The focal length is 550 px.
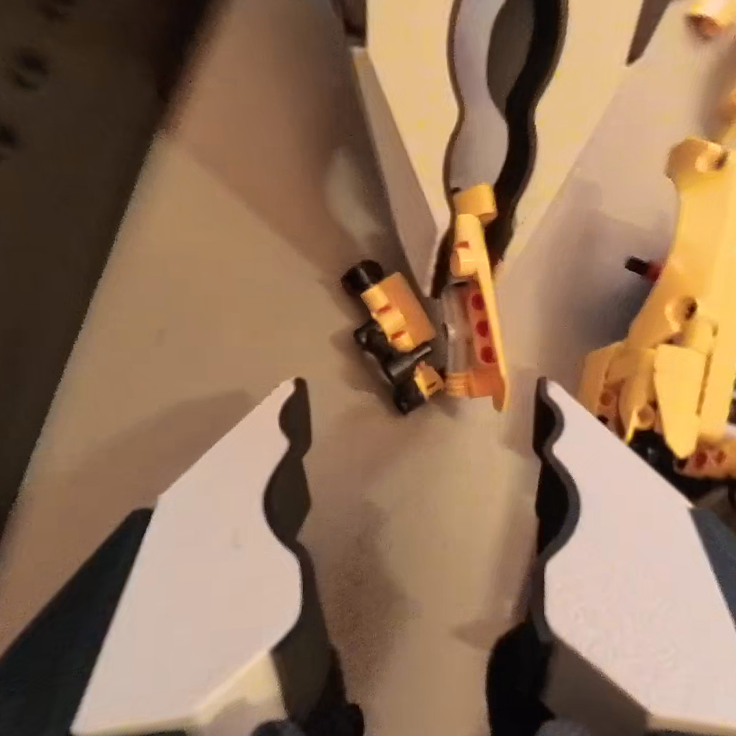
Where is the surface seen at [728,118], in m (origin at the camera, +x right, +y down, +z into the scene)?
(0.146, -0.098, 0.221)

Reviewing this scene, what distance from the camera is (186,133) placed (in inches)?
7.61

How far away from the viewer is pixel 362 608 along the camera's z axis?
6.69 inches

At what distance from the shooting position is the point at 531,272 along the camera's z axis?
0.199 metres

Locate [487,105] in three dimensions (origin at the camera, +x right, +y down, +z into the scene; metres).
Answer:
(0.045, -0.092, 0.209)

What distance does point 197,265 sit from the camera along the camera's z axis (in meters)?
0.186

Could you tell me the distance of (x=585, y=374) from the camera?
190mm

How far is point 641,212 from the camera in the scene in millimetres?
209

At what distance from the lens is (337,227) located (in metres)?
0.194

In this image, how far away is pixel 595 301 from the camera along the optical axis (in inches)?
7.87

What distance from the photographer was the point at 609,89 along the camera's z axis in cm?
14.2

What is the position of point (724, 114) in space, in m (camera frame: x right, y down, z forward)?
(0.144, -0.099, 0.220)
